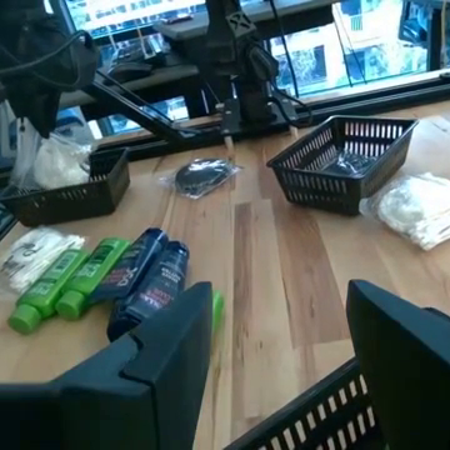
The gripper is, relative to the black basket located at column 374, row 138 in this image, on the left.
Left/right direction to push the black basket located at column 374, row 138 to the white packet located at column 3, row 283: left.
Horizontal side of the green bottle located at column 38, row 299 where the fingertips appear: right
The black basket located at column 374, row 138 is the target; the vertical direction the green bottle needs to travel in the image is up.
